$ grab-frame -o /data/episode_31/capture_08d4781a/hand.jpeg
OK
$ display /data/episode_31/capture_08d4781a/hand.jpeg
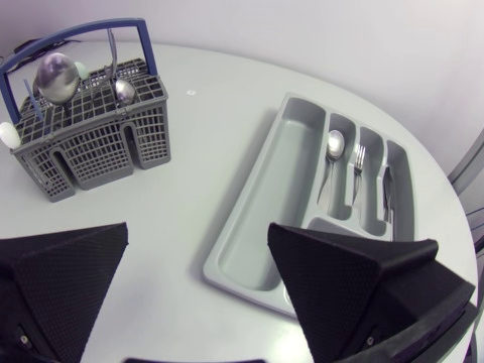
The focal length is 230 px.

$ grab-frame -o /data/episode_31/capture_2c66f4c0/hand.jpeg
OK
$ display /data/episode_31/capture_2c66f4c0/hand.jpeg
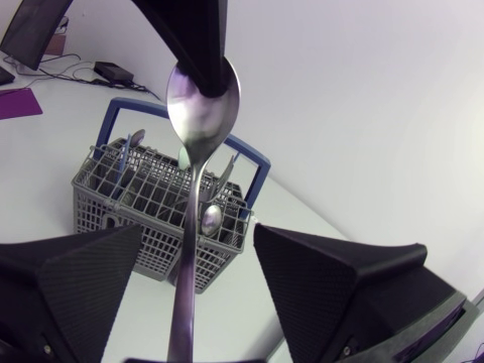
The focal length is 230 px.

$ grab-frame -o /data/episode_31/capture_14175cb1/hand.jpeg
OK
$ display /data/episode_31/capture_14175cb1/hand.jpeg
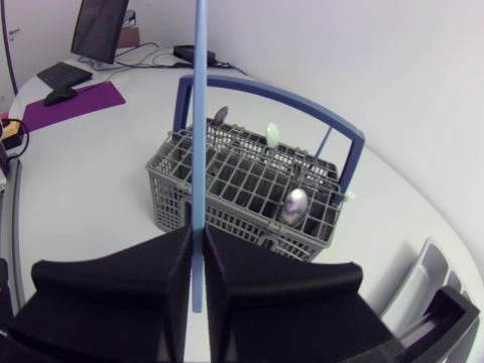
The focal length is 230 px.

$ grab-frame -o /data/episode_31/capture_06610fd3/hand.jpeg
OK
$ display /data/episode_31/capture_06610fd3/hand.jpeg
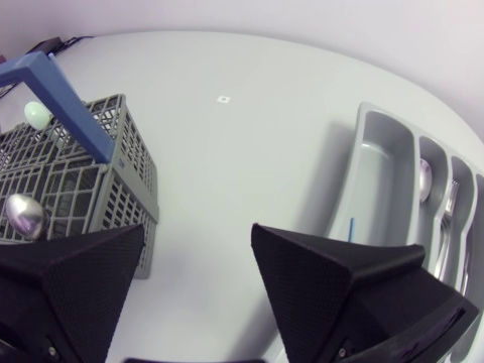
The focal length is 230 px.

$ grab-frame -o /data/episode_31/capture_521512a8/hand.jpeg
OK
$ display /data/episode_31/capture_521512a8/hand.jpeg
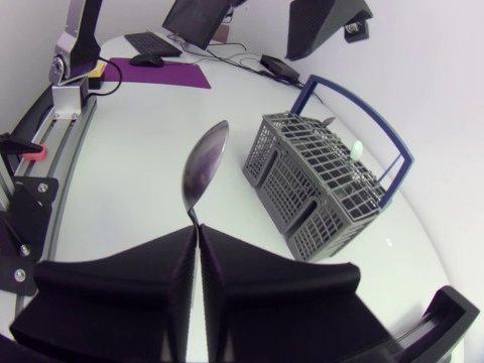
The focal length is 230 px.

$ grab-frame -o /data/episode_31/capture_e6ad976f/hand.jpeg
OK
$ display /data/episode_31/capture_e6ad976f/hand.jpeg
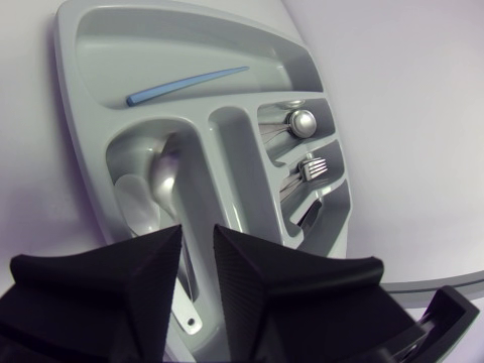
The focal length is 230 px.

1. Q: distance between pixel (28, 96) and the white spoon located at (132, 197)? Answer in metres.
My estimate is 0.090 metres.
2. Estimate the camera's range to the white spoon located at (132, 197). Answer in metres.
Around 0.116 metres.
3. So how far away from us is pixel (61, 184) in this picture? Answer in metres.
Close to 0.099 metres.
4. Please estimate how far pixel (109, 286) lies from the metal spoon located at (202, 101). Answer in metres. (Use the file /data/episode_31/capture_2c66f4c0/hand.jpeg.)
About 0.104 metres apart.
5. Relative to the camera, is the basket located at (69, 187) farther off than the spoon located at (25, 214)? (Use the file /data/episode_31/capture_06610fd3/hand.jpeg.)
yes
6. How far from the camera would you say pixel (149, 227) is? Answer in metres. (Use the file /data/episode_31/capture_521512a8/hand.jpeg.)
About 0.285 metres from the camera.
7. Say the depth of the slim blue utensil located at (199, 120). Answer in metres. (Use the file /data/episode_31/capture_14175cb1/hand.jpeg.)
Roughly 0.097 metres.
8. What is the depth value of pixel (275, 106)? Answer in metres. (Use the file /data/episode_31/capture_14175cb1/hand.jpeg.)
Roughly 0.731 metres from the viewpoint.
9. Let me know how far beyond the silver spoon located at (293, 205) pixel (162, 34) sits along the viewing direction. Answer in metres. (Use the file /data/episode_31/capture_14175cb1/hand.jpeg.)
1.186 metres.
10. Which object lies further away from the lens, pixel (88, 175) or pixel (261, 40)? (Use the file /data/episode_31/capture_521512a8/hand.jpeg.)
Farther: pixel (261, 40)
